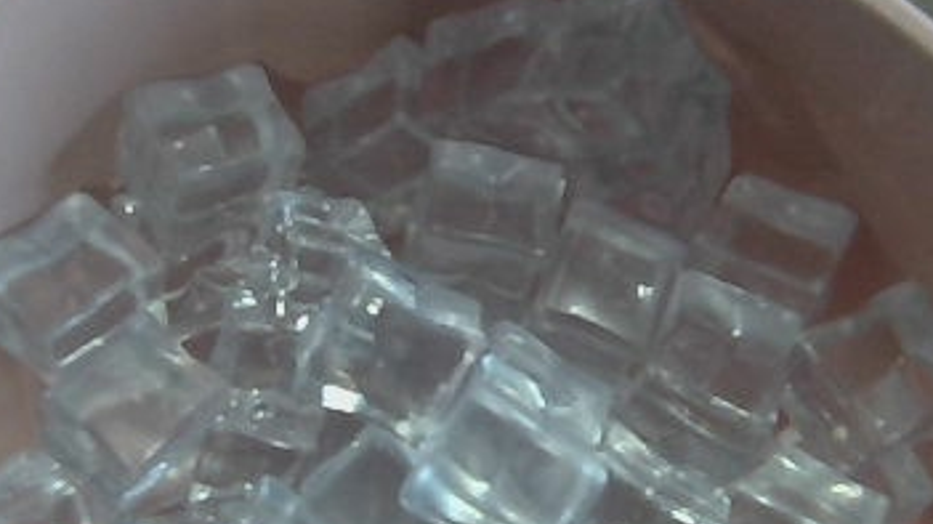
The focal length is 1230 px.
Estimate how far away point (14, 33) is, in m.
0.159
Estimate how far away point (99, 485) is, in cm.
20.2
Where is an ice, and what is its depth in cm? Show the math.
Pixel: (70, 272)
Edge pixels: (27, 223), (102, 336)
Apparent size = √((102 − 27)² + (336 − 223)²) = 136 px
Real size ≈ 2.2 cm
Distance = focal length × real size / apparent size = 1230 × 2.2 / 136 = 19.9 cm
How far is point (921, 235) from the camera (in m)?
0.190
